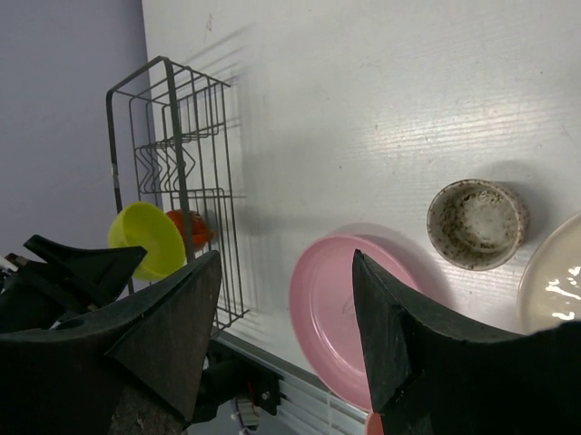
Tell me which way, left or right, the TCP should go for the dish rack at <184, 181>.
From what I can see, left.
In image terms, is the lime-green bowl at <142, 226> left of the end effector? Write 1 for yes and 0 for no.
1
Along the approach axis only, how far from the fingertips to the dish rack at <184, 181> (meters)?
0.256 m along the approach axis.
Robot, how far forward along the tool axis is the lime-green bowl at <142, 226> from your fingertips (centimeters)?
Roughly 20.9 cm.
